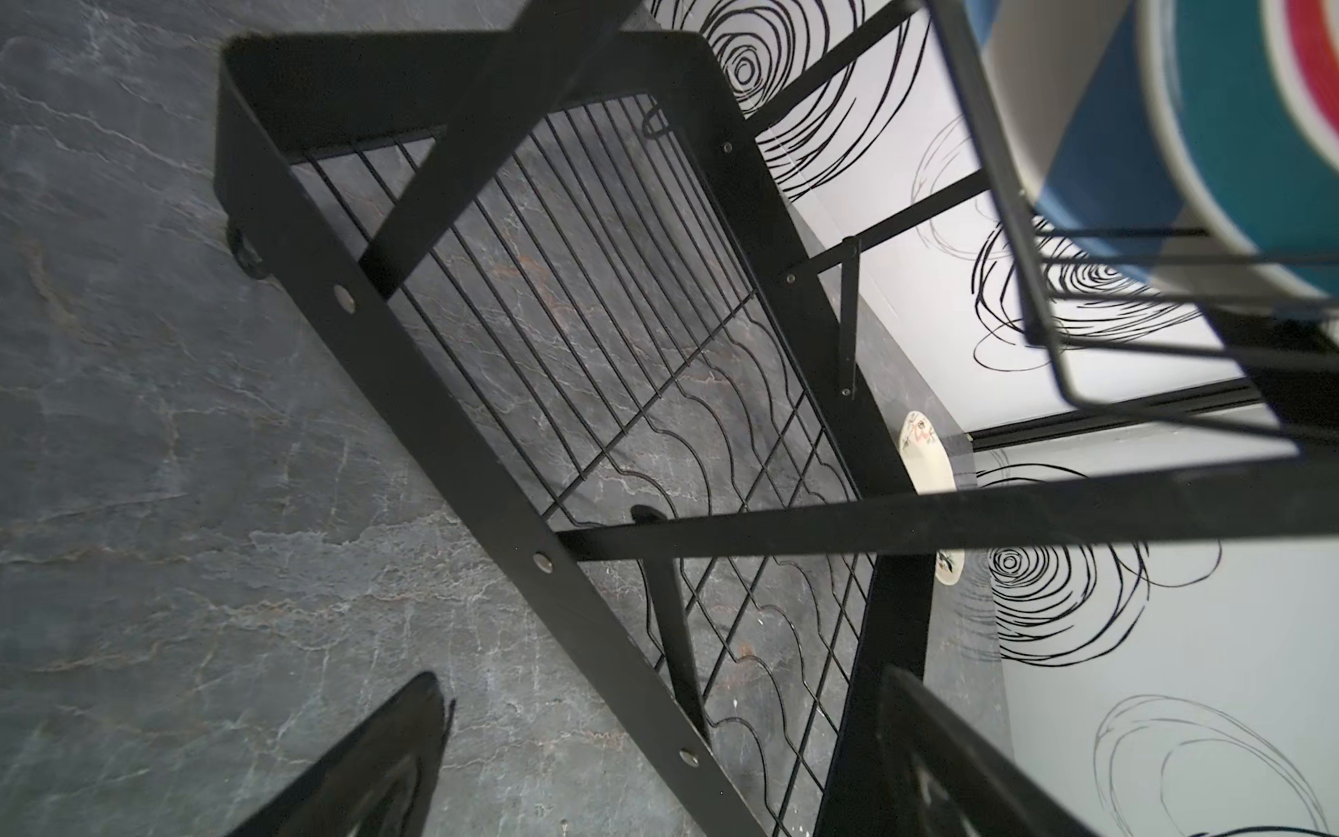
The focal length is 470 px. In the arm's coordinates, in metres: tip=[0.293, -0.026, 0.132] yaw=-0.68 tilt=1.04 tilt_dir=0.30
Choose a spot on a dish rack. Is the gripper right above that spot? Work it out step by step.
Dish rack: pixel (523, 231)
Where the gripper would land: (432, 652)
Gap right in the picture: about 0.015 m
Gap up in the picture: about 0.188 m
Picture right, in the arm's axes = (cos(yaw), sin(yaw)) = (cos(-0.68), sin(-0.68)) = (0.778, -0.629)
Picture up, in the arm's axes = (-sin(yaw), cos(yaw)) = (0.629, 0.778)
Move = gap right * picture right + gap up * picture up = 0.015 * (0.778, -0.629) + 0.188 * (0.629, 0.778) = (0.130, 0.137) m
Target = tip + move = (0.293, -0.026) + (0.130, 0.137) = (0.423, 0.111) m
Distance to move = sqrt(0.130^2 + 0.137^2) = 0.189 m
Lined up (within 0.02 m)? 0.189 >= 0.02, so no
